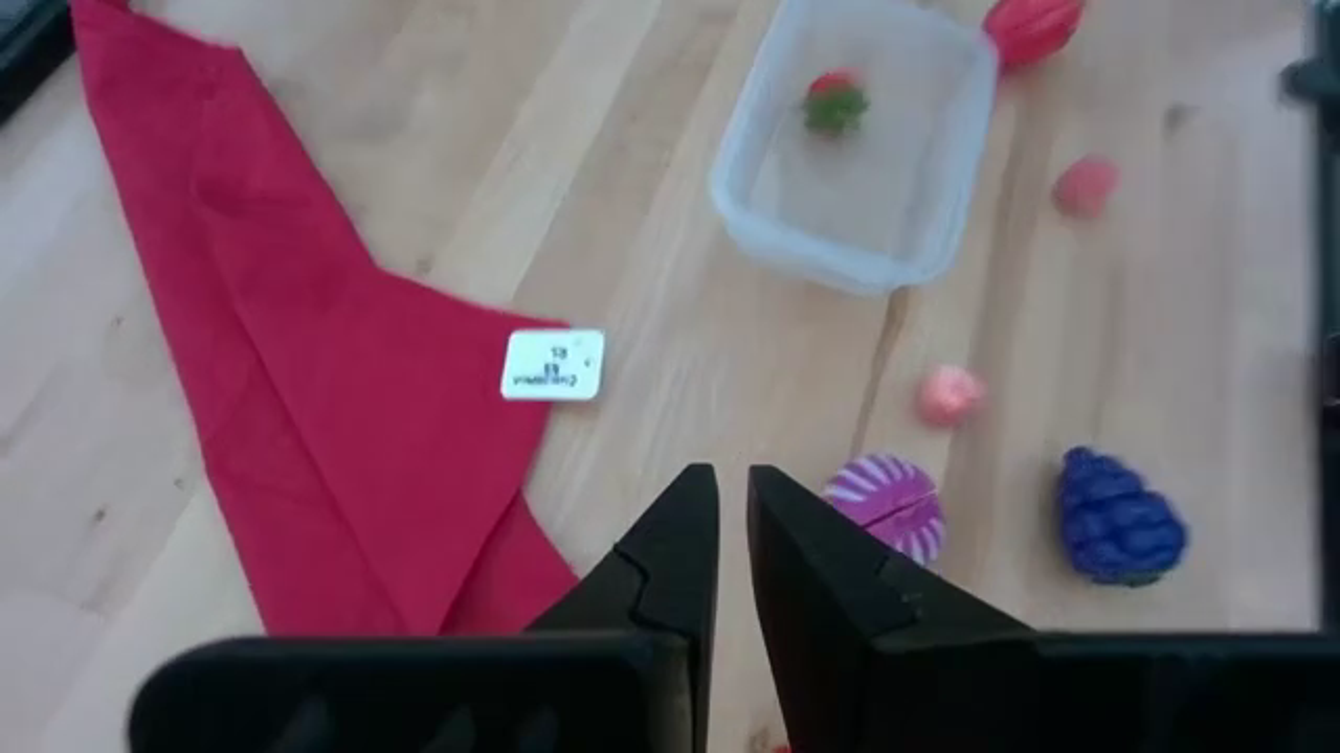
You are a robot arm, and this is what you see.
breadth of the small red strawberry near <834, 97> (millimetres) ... 36
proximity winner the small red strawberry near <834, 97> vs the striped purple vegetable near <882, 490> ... striped purple vegetable
